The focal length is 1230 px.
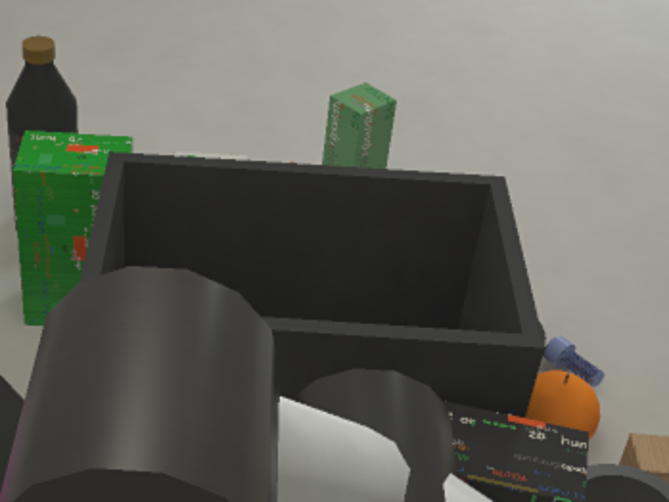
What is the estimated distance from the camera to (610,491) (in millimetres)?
960

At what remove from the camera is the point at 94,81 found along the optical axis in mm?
1465

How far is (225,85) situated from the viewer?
1485mm

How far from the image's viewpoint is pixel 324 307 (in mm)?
1007
